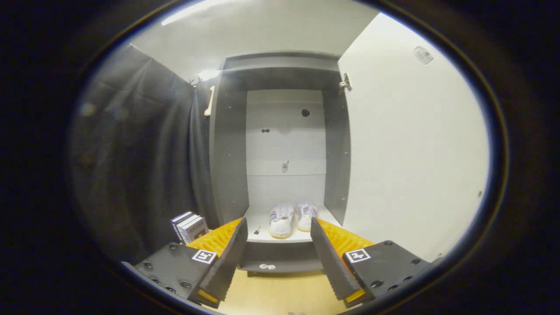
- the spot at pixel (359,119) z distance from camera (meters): 0.291
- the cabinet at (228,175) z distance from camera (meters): 0.399
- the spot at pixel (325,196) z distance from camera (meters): 0.592
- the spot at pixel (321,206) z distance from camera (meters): 0.586
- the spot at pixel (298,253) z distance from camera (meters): 0.467
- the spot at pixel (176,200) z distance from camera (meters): 0.687
